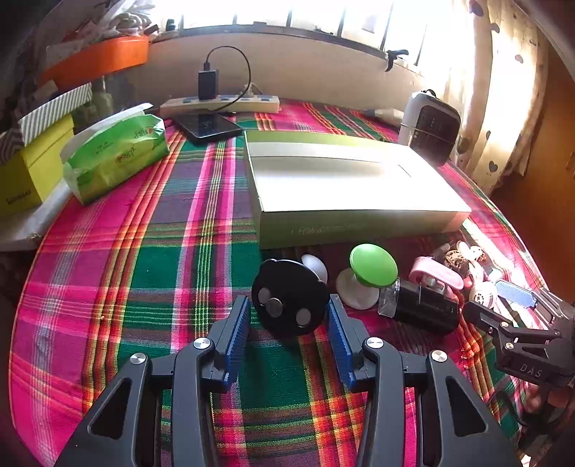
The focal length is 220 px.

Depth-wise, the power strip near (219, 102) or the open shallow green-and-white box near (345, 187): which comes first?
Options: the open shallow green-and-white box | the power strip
the open shallow green-and-white box

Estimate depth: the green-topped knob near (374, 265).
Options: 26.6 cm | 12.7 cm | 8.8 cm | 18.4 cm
12.7 cm

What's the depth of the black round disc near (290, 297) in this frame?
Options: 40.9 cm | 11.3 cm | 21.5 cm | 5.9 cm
11.3 cm

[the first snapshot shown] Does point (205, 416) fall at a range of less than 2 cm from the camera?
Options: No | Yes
No

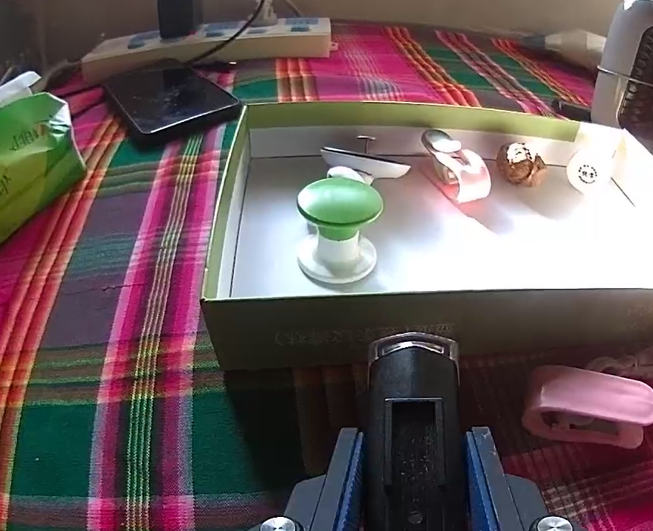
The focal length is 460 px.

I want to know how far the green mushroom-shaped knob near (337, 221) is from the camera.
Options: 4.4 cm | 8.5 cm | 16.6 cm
16.6 cm

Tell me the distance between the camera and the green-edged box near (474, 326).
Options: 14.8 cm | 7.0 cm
14.8 cm

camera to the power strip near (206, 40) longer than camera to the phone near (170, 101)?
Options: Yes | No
Yes

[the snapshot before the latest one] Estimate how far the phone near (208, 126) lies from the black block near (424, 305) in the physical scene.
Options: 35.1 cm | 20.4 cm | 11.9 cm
35.1 cm

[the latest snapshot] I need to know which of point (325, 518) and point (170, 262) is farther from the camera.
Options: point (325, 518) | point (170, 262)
point (170, 262)

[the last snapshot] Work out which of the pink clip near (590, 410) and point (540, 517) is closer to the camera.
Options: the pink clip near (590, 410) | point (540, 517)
point (540, 517)

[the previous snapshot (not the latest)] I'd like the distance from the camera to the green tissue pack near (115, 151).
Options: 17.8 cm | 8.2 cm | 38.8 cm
17.8 cm

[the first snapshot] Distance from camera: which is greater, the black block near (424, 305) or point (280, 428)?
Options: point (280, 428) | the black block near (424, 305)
the black block near (424, 305)

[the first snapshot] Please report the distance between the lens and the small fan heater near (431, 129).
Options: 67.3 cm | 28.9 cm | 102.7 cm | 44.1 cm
28.9 cm

